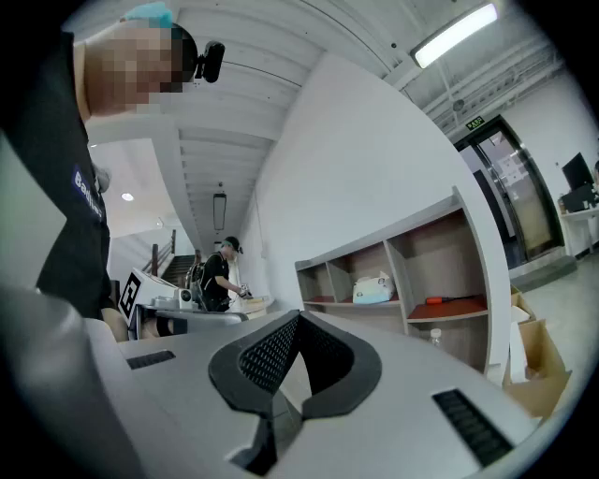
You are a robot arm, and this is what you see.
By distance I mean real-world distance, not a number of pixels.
1. Between pixel (200, 136) and pixel (237, 329), what's the distance? No need to be exact. Say it as you would aloud.
Seventy-eight inches
2. need distance pixel (303, 191) to pixel (369, 315)
No need to be exact. Say it as you would aloud.
Thirty-five inches
3. I need the actual distance from pixel (173, 181) to pixel (294, 270), not the on-screen one. No need to be exact. Say it as you would aloud.
Seventy-five inches
4. Farther one, pixel (303, 191) or pixel (200, 136)?
Pixel (200, 136)
5. I'm trying to figure out if pixel (213, 185) or pixel (294, 270) is closer to the camera. Which?
Pixel (294, 270)
6. I need to know which is nearer the camera, pixel (369, 315) or pixel (173, 181).
Pixel (369, 315)
7. What's the depth of pixel (237, 329) in this frame? No need to be exact. Say it as you would aloud.
Three inches
